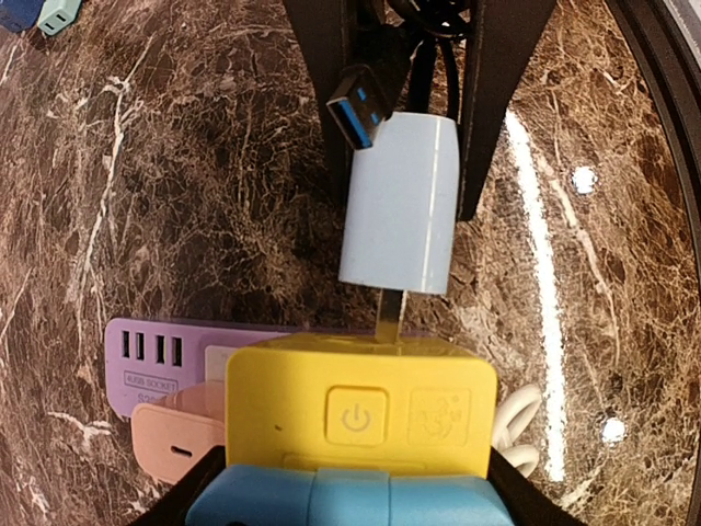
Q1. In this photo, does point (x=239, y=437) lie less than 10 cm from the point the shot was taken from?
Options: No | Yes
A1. Yes

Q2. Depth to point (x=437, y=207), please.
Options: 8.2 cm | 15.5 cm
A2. 8.2 cm

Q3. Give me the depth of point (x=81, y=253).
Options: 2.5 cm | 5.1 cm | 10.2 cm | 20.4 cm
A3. 20.4 cm

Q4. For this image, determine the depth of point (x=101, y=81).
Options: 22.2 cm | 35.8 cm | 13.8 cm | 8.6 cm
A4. 22.2 cm

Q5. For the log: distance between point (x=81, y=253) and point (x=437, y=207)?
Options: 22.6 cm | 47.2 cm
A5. 22.6 cm

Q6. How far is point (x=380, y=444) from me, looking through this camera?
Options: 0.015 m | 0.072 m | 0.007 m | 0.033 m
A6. 0.072 m

